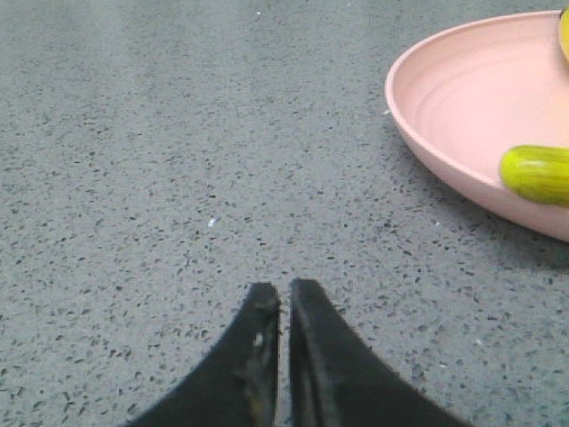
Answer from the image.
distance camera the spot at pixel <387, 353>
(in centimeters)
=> 16.4
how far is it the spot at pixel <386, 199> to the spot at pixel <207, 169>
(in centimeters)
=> 8.2
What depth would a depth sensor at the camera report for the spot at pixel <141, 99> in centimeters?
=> 31.9
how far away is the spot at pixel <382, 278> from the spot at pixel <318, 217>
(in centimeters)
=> 4.1
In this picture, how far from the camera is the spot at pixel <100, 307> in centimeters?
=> 18.5
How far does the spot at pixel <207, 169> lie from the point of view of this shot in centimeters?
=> 25.2
